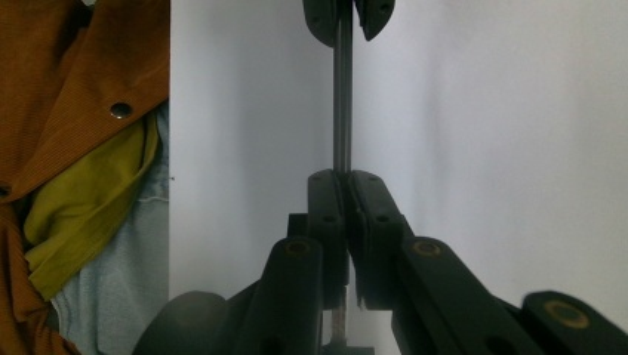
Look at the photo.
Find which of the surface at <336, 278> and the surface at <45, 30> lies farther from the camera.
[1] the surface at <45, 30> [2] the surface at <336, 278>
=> [1] the surface at <45, 30>
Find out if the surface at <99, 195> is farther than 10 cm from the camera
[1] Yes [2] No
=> [1] Yes
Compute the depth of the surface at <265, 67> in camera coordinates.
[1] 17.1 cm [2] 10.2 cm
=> [1] 17.1 cm
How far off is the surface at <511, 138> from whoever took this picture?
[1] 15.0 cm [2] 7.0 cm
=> [1] 15.0 cm
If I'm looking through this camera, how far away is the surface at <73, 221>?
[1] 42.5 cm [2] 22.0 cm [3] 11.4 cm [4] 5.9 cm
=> [2] 22.0 cm
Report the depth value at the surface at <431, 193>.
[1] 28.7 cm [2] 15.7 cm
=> [2] 15.7 cm
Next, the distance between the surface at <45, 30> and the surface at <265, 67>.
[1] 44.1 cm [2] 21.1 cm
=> [2] 21.1 cm
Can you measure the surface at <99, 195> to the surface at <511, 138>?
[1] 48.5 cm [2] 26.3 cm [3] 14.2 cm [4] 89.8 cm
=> [2] 26.3 cm
